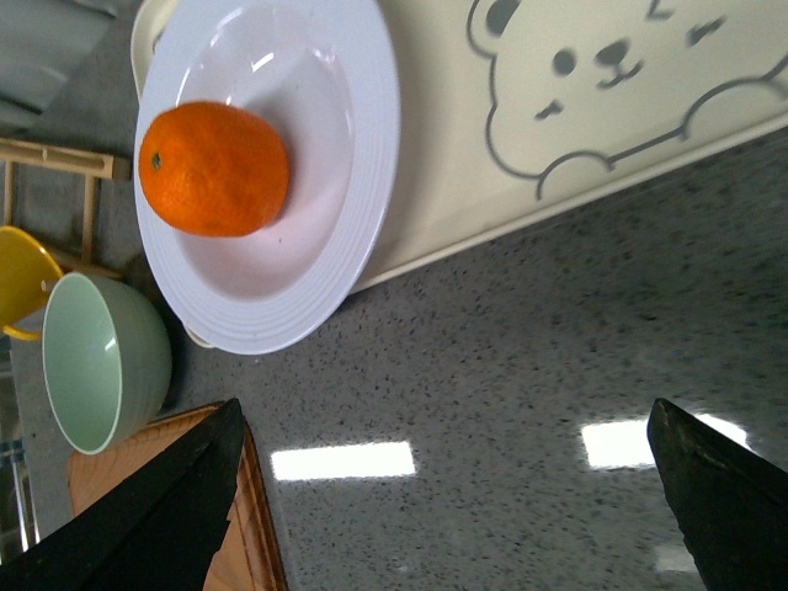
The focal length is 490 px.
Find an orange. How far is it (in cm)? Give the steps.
Pixel: (214, 169)
Opposite edges: (138, 168), (288, 168)
Apparent span = 288 − 138 = 150 px
Real span ≈ 7.7 cm
Depth = focal length × real span / apparent span = 490 × 7.7 / 150 = 25.2 cm
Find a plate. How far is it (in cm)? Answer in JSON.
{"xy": [308, 64], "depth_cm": 27.8}
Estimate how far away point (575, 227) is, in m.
0.20
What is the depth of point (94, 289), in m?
0.37
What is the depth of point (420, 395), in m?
0.25
